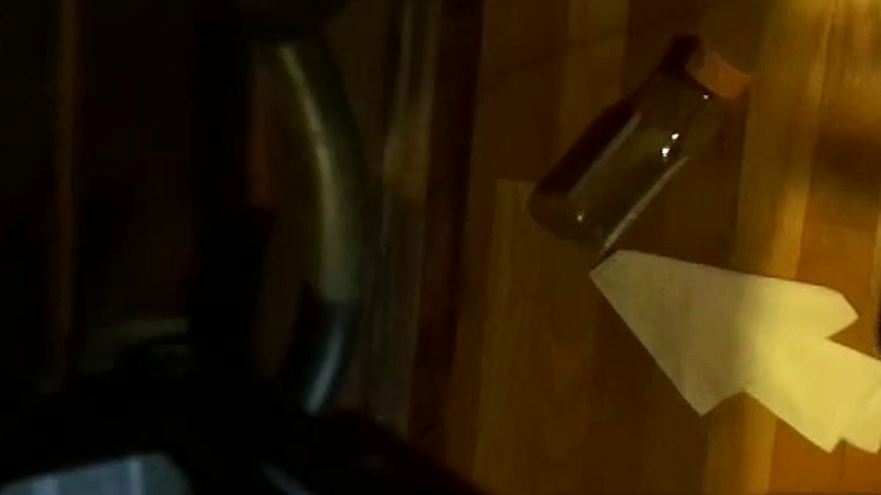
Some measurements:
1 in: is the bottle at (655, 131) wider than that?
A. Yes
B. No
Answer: A
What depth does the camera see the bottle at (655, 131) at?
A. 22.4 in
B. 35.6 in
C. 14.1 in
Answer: B
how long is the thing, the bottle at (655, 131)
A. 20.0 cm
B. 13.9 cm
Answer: A
